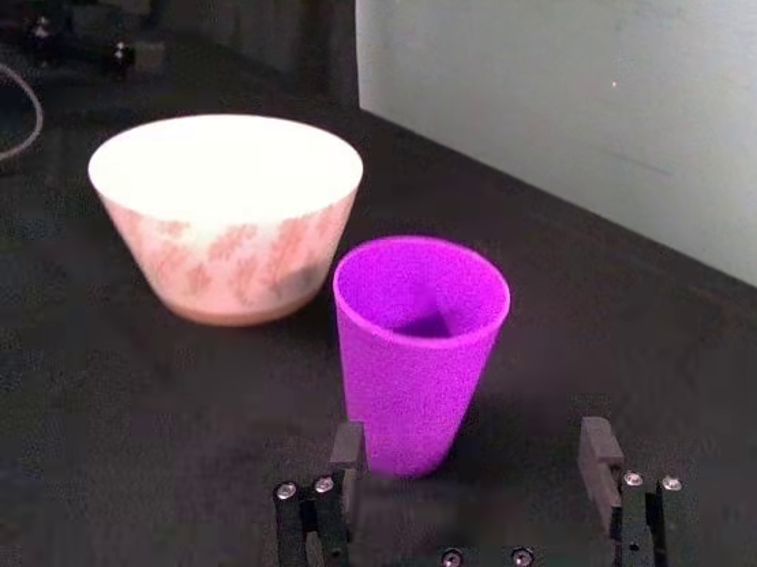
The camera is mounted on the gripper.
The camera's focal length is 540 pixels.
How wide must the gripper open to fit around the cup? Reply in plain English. To grasp the cup, the gripper must open about 5.6 cm.
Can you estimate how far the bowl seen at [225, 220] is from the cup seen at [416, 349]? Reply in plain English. The cup and the bowl are 11.0 cm apart.
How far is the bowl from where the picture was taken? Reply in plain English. In camera coordinates, the bowl has a depth of 22.9 cm.
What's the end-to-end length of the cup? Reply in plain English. The object referred to as the cup is roughly 9.5 cm long.
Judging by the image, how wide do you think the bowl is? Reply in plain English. The physical width of the bowl comes out to 10.7 cm.
